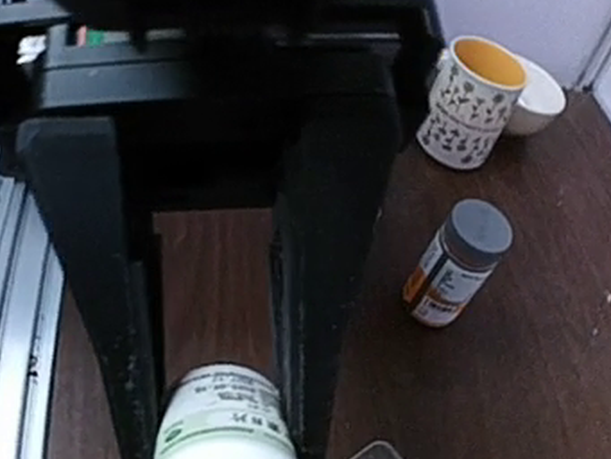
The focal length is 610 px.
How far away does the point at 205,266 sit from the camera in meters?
0.493

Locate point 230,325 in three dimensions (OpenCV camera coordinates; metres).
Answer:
(-0.058, 0.074, 0.465)

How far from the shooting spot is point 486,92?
56.4 cm

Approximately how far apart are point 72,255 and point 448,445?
0.405 m

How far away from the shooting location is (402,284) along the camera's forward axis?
20.88 inches

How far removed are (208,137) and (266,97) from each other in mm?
16

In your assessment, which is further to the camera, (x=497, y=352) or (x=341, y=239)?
(x=497, y=352)

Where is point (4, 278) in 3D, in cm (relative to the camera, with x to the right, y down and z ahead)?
(-23.5, 4.0, 43.6)

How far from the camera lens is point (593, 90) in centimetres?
88.8

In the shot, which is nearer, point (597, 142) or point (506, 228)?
point (506, 228)

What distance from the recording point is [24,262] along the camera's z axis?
44.9 cm

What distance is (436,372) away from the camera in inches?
18.95

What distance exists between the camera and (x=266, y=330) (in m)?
0.469

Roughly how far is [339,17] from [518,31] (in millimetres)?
811

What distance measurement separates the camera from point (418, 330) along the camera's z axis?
0.503 m

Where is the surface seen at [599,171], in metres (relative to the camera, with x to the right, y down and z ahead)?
(0.380, -0.071, 0.722)

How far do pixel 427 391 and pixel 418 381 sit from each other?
0.011 m

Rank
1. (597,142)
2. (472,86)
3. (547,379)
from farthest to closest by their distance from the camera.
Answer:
1. (597,142)
2. (472,86)
3. (547,379)

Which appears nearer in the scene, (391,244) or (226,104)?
(226,104)

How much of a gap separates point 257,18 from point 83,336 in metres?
0.404

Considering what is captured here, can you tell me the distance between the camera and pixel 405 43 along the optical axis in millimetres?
124

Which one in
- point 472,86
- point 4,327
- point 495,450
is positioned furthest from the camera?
point 472,86
